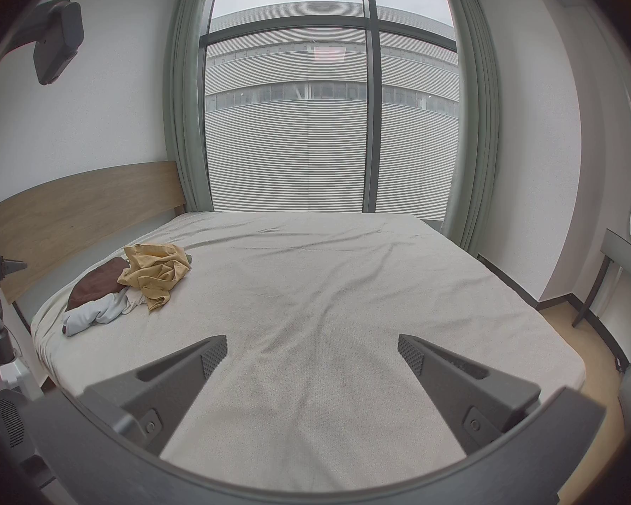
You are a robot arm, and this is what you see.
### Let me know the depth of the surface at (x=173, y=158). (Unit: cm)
The camera is 117.6 centimetres from the surface at (x=173, y=158).

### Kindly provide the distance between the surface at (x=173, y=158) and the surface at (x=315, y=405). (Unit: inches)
My estimate is 72.1 inches.

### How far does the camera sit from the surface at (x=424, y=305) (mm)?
Depth: 460 millimetres.

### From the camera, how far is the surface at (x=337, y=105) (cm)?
Somewhere near 116.2 centimetres.

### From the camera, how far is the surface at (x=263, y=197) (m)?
Around 1.457 metres.

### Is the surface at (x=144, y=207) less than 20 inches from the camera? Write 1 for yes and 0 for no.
0

